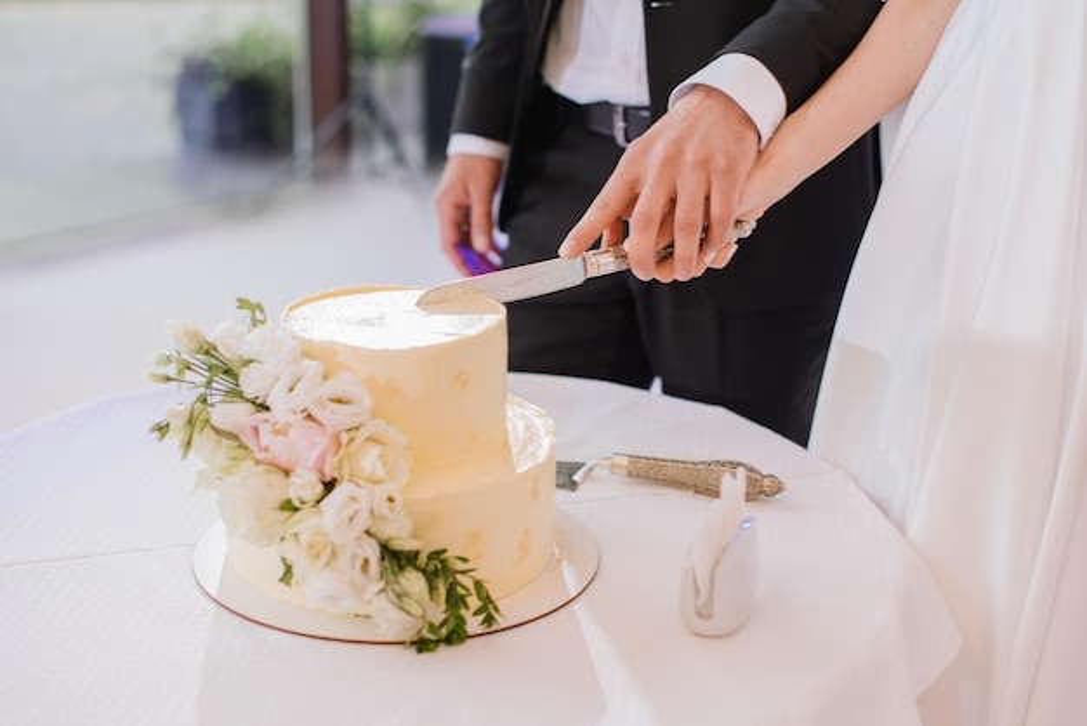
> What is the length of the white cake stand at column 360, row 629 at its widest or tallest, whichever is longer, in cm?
about 27.7 cm
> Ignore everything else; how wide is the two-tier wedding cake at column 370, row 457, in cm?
about 25.2 cm
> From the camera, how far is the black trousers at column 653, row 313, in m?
about 2.094 m
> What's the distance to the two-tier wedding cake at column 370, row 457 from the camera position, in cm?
about 138.4 cm
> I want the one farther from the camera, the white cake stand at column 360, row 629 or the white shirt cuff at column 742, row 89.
the white shirt cuff
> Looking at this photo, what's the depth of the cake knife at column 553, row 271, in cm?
about 156.8 cm
